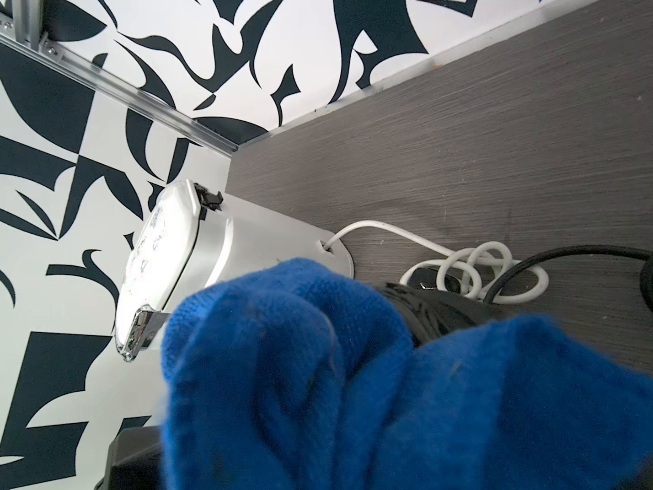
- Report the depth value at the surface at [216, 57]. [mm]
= 515
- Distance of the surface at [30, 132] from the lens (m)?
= 0.538
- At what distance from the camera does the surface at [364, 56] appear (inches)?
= 18.0
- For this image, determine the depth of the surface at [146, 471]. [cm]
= 6.8
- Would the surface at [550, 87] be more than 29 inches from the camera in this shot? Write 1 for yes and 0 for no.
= 0
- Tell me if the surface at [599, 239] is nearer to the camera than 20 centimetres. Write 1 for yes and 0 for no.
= 0
